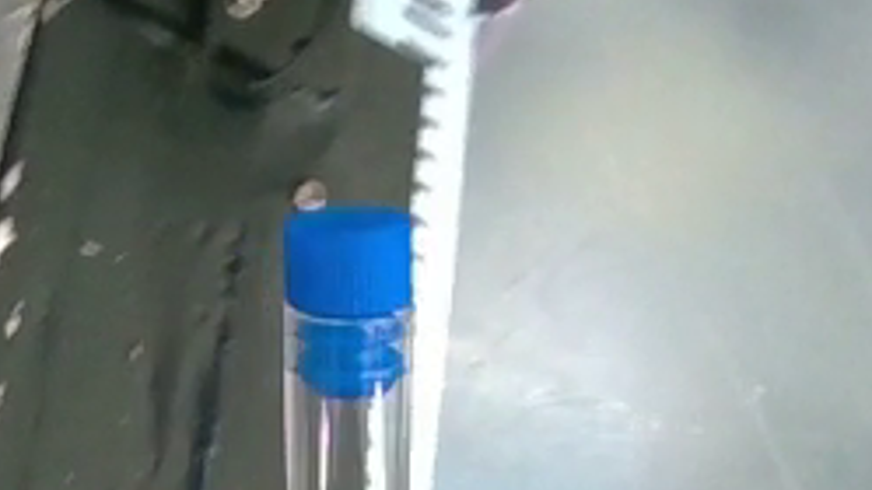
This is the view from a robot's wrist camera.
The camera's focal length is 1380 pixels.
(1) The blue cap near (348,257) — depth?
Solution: About 5.0 inches.
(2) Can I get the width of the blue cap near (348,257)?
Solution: About 0.5 inches.
